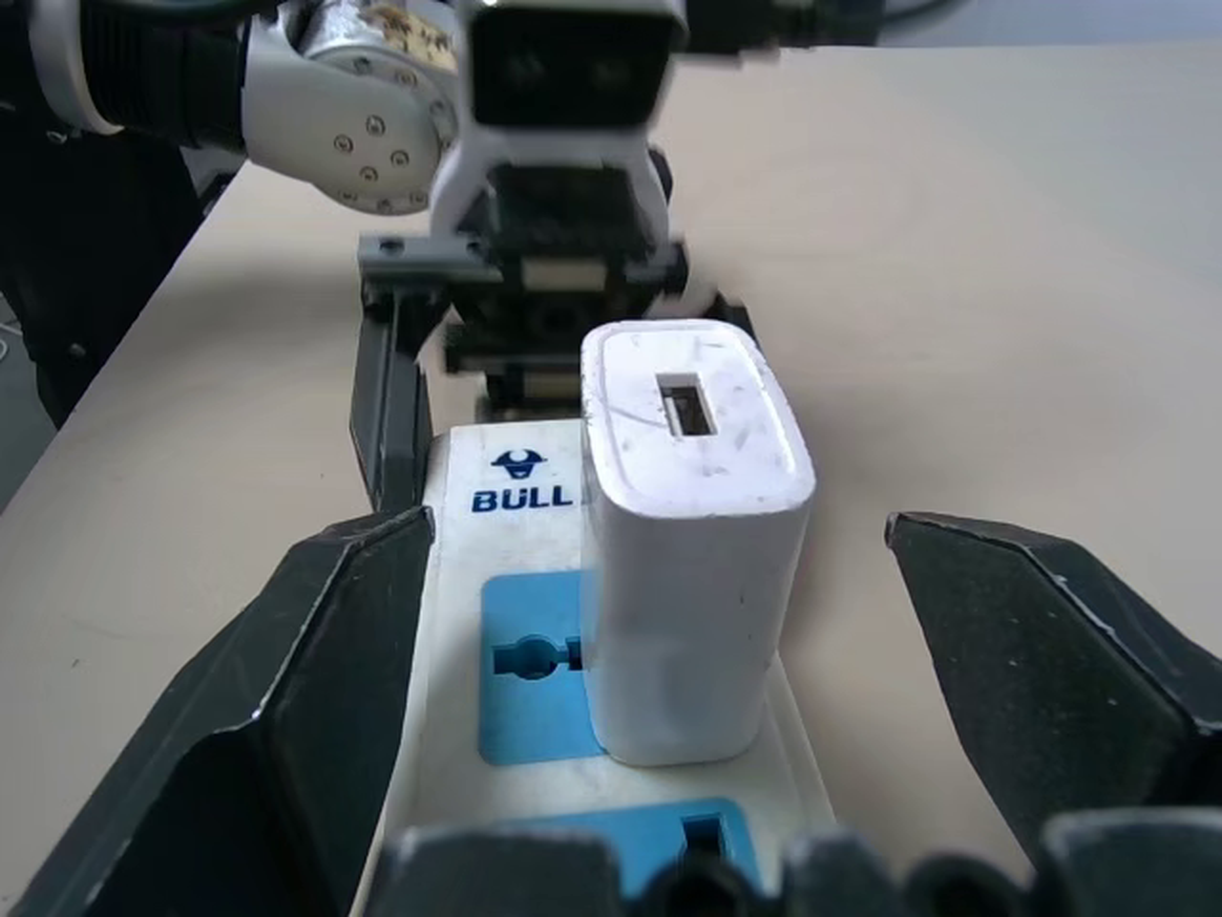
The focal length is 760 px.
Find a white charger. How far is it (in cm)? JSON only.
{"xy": [692, 556], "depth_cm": 8.3}
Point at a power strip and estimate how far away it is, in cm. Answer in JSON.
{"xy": [571, 767], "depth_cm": 10.4}
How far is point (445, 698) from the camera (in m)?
0.112
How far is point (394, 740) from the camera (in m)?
0.087
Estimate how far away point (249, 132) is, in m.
0.241
